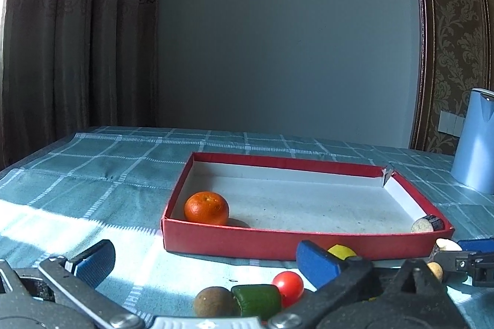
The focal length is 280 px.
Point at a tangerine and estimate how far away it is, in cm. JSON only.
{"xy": [206, 207], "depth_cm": 25.5}
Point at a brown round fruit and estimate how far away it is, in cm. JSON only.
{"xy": [213, 302], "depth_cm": 16.3}
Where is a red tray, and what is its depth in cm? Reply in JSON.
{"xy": [288, 247], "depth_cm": 22.3}
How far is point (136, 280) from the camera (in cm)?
20.2
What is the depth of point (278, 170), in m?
0.394
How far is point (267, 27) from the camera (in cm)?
109.7
